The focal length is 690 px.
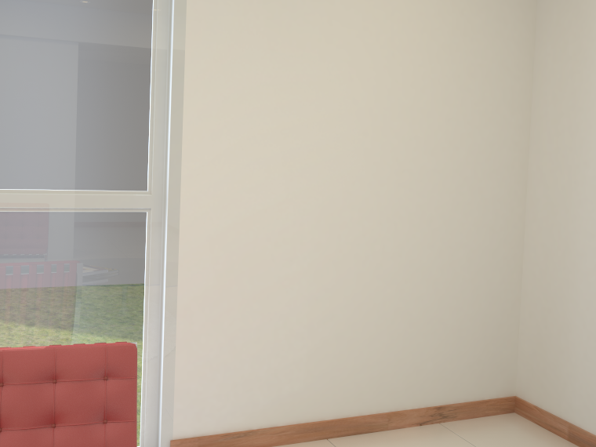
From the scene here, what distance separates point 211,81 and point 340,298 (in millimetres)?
1297

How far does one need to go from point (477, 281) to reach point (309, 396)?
1.17 metres

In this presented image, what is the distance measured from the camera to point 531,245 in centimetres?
403

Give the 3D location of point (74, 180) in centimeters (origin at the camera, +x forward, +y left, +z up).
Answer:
(311, 101, 19)

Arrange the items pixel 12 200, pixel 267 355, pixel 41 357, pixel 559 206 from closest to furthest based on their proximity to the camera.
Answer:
1. pixel 41 357
2. pixel 12 200
3. pixel 267 355
4. pixel 559 206

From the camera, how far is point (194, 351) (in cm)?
336

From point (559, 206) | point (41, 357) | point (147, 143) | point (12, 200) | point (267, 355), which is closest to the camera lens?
point (41, 357)

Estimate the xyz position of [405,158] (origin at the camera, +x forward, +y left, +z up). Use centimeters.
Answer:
(371, -58, 35)

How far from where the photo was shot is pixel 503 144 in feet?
13.0

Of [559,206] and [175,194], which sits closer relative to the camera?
[175,194]

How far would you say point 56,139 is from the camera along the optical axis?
3.06 metres

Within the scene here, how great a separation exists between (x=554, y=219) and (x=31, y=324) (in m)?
2.75

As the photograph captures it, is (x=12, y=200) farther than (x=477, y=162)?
No

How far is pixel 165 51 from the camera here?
3189 millimetres

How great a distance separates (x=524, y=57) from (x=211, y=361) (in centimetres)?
243

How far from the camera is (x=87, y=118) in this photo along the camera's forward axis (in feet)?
10.2

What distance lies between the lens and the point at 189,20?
3.17 meters

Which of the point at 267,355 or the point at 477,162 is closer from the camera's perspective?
the point at 267,355

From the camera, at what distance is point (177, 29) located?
10.3ft

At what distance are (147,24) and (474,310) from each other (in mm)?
2367

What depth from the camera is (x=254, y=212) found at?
340 cm

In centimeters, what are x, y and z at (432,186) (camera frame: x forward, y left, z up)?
(379, -74, 20)

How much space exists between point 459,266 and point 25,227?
2.29 m
